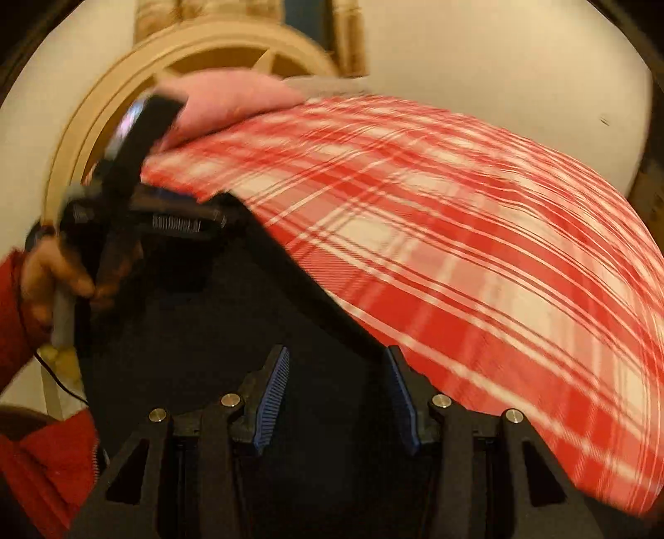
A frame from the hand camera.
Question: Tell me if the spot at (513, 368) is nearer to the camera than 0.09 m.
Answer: no

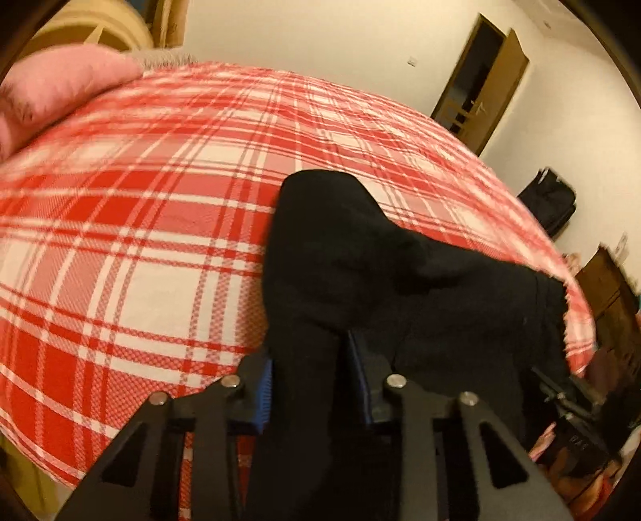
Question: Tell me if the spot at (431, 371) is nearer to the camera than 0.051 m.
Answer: no

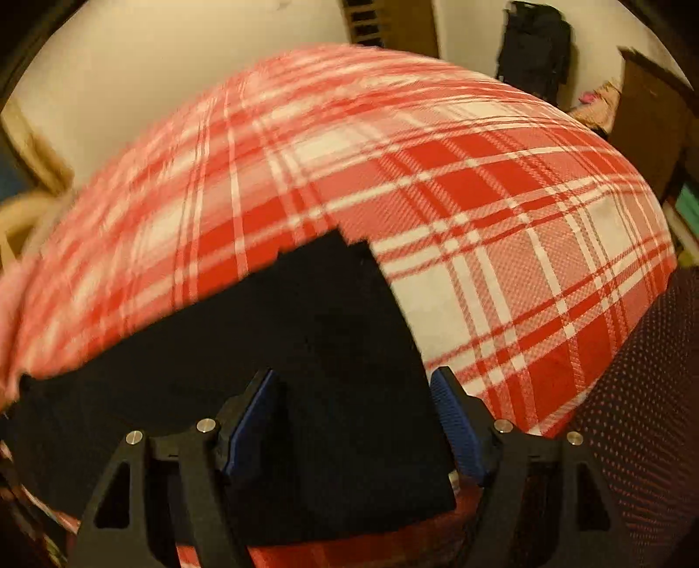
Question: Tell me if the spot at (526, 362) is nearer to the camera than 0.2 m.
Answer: yes

